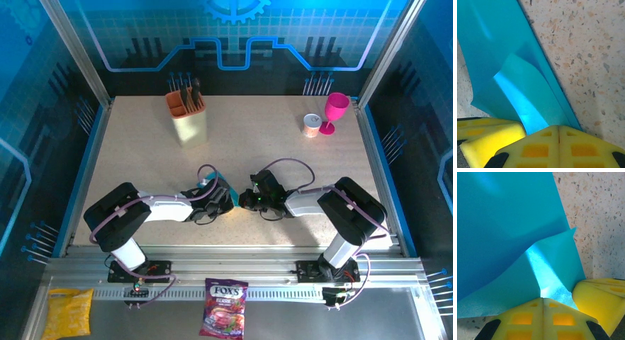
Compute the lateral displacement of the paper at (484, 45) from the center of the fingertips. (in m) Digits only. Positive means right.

-0.064

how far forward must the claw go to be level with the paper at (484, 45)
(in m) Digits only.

0.069

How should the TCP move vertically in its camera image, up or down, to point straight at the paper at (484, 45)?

up

